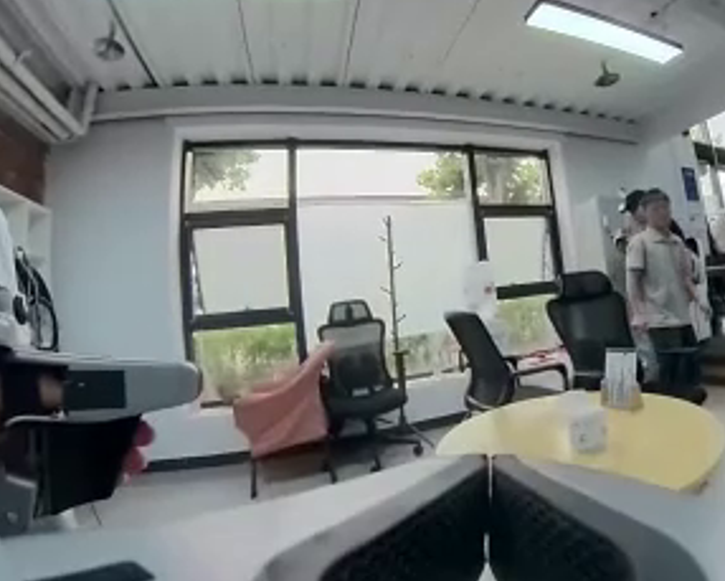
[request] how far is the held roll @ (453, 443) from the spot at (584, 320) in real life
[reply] I can't spot any held roll.
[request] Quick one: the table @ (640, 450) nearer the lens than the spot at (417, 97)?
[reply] Yes.
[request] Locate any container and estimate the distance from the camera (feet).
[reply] (589, 430), 2.0 ft
